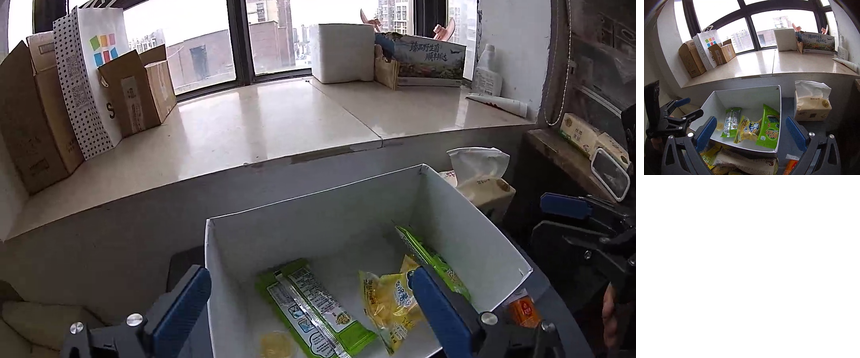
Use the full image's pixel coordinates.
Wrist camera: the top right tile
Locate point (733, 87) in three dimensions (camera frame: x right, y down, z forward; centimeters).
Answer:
(-8.6, -2.9, 42.1)

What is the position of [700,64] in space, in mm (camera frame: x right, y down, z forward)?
(-488, -287, 677)

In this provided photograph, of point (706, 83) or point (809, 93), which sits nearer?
point (809, 93)

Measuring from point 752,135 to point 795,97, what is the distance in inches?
7.80

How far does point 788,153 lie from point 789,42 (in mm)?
660

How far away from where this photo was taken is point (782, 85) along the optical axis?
1.089 ft

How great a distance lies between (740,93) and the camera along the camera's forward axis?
0.325 metres

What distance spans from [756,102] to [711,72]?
0.506m

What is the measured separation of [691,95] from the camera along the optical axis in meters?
0.666

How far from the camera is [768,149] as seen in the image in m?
0.213

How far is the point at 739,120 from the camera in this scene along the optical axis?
0.334 metres

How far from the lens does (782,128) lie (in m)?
0.260

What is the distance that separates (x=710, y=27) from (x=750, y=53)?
510 millimetres

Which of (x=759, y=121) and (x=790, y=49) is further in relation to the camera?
(x=790, y=49)

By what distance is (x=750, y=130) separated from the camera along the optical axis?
25.0 cm

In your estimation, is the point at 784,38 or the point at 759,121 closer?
the point at 759,121

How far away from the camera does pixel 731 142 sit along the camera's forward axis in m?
0.267
